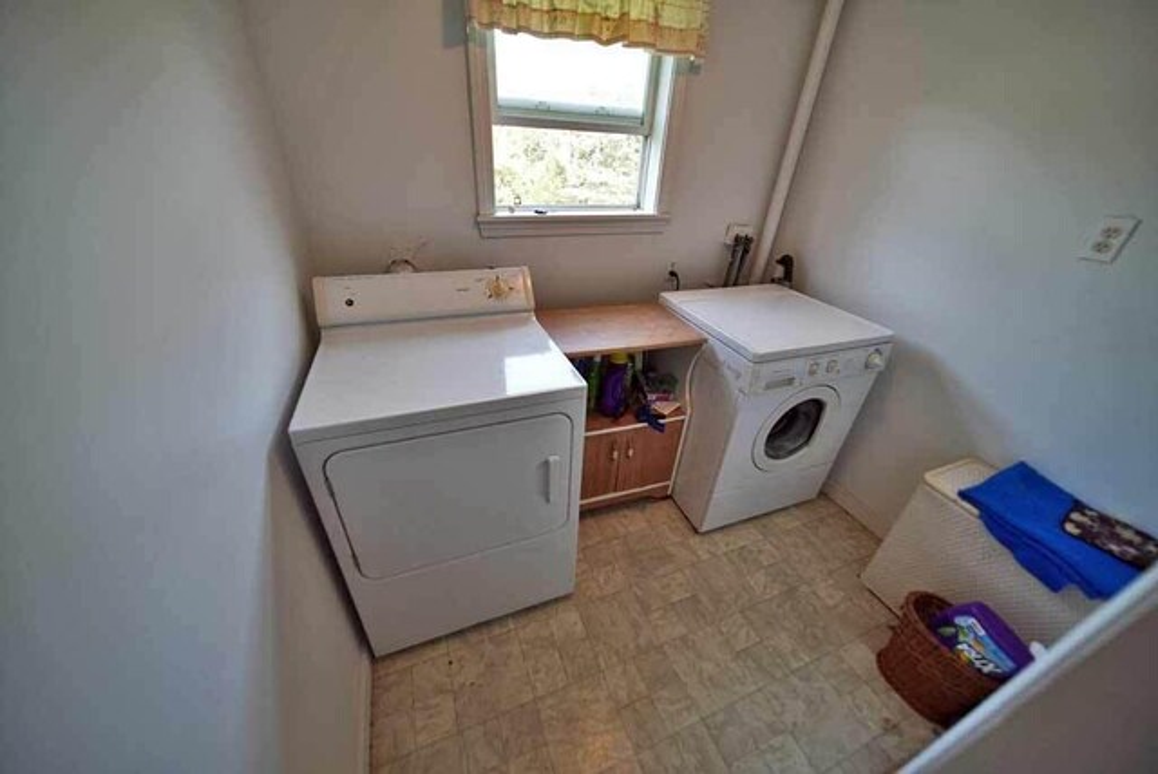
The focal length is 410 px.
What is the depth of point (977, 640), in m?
1.247
